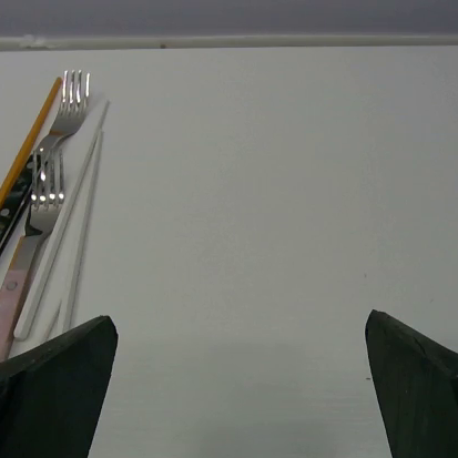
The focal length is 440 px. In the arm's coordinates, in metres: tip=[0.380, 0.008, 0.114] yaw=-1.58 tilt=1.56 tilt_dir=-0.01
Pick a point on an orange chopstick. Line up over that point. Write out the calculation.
Orange chopstick: pixel (29, 141)
Spot straight below the gripper: (250, 425)
Offset right in the image ≈ -0.180 m
Offset up in the image ≈ 0.227 m
Image right, in the arm's axes = (cos(yaw), sin(yaw)) = (cos(-1.58), sin(-1.58)) = (-0.009, -1.000)
Image up, in the arm's axes = (-sin(yaw), cos(yaw)) = (1.000, -0.009)
Move = offset right · image right + offset up · image up = -0.180 · (-0.009, -1.000) + 0.227 · (1.000, -0.009) = (0.229, 0.178) m
Goal = tip + move = (0.380, 0.008) + (0.229, 0.178) = (0.609, 0.186) m
Length of the move = √(0.229² + 0.178²) = 0.290 m
Already lined up (within 0.02 m)? 0.290 ≥ 0.02, so no
